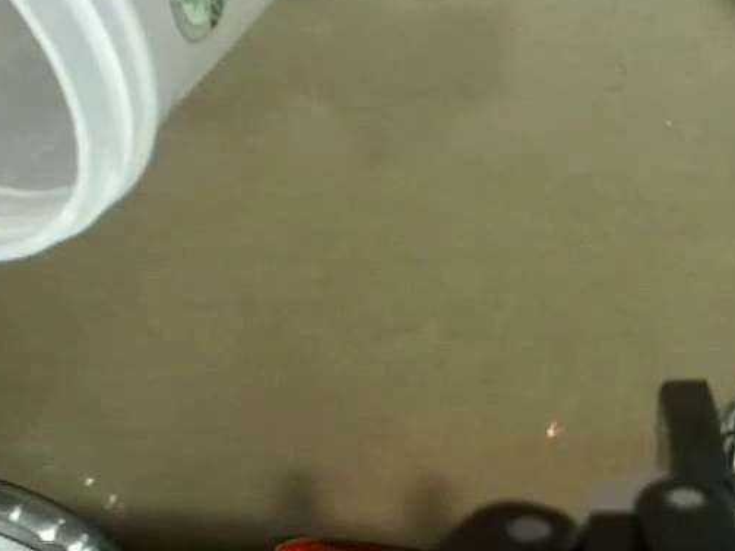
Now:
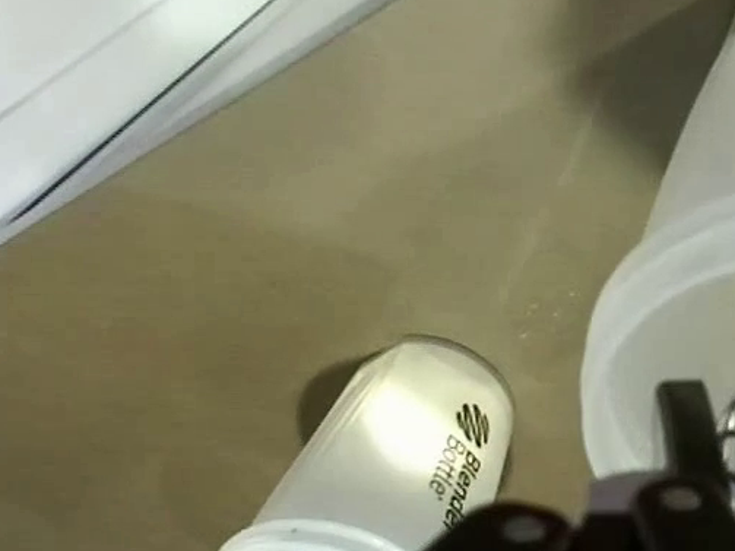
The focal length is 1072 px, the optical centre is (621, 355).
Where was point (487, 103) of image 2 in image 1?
out of view
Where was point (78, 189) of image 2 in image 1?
out of view
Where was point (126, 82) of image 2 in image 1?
out of view
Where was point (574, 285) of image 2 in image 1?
out of view
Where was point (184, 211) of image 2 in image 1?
out of view
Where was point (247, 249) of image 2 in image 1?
out of view
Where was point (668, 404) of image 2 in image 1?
on the gripper
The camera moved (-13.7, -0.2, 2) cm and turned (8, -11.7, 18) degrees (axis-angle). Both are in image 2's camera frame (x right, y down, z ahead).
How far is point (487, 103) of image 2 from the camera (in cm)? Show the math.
In image 1: out of view, so can't triangulate
Estimated depth ≈ 37.5 cm
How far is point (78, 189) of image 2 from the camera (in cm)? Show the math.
In image 1: out of view, so can't triangulate
Estimated depth ≈ 43.7 cm
